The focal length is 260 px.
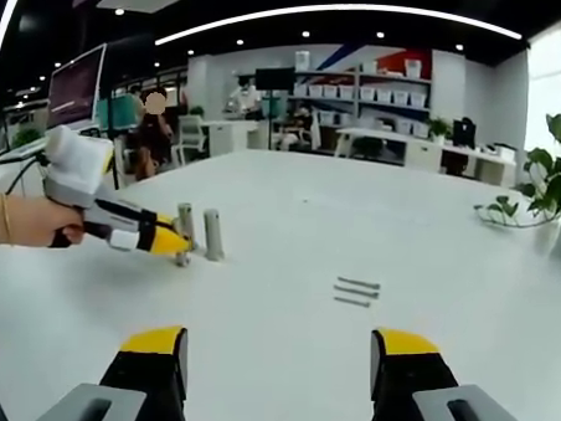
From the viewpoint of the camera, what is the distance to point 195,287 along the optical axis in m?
0.28

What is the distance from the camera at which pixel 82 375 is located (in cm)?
14.1

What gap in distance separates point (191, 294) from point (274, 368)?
0.13 meters

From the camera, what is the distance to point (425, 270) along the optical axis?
0.32 meters

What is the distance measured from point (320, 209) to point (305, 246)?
16.0 cm

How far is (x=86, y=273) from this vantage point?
0.902 feet

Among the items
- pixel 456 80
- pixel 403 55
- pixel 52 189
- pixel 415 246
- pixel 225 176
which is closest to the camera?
pixel 52 189

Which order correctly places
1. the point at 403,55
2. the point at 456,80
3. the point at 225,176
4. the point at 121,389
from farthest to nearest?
1. the point at 403,55
2. the point at 456,80
3. the point at 225,176
4. the point at 121,389

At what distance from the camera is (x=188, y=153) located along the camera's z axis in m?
3.75

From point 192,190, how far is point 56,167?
0.43 m

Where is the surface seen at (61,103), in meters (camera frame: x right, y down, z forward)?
(-0.704, -0.355, 0.577)

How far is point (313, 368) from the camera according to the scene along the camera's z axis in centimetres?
18.7

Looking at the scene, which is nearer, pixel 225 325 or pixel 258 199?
pixel 225 325

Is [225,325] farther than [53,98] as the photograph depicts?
No

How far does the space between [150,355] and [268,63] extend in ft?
20.52

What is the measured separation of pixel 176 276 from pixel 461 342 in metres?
0.33

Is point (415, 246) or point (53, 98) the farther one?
point (53, 98)

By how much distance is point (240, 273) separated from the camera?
0.31m

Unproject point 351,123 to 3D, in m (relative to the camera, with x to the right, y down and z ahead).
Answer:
(1.475, -1.778, 5.057)

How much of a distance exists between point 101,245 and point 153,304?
19.0 cm

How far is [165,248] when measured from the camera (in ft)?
0.91

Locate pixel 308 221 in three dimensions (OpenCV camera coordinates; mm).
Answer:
(49, 20, 462)

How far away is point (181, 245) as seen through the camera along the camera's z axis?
292 mm
